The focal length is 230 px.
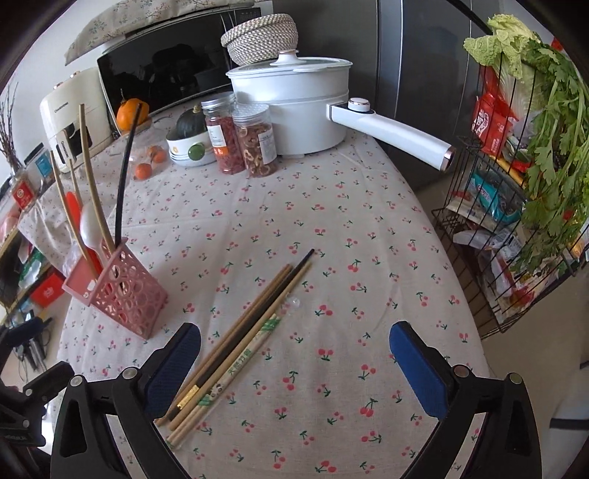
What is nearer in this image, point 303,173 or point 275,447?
point 275,447

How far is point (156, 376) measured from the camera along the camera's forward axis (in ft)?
0.209

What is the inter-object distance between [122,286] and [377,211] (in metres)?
0.327

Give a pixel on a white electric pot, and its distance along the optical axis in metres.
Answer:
[295,111], 0.306 metres

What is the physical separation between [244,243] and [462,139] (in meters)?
0.405

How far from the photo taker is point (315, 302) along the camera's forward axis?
0.755ft

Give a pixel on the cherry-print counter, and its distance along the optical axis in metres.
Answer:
(331, 258), 0.262 metres

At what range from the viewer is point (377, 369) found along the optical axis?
0.594 ft

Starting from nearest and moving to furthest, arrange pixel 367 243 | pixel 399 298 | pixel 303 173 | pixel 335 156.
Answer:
pixel 399 298 < pixel 367 243 < pixel 303 173 < pixel 335 156

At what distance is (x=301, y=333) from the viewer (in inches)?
8.33

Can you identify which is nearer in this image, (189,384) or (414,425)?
(414,425)

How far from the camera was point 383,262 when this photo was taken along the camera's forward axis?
0.252 m

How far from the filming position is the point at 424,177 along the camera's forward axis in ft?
2.370

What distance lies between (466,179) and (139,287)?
23.34 inches

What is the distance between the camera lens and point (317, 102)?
0.299m

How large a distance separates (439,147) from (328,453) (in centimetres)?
35.4

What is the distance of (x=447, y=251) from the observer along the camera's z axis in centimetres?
40.8

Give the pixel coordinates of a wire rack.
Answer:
(515, 221)

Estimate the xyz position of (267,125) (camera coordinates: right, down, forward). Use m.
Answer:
(-0.044, -0.204, 0.300)

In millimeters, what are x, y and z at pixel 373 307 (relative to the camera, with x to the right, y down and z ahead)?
(79, 49, 220)
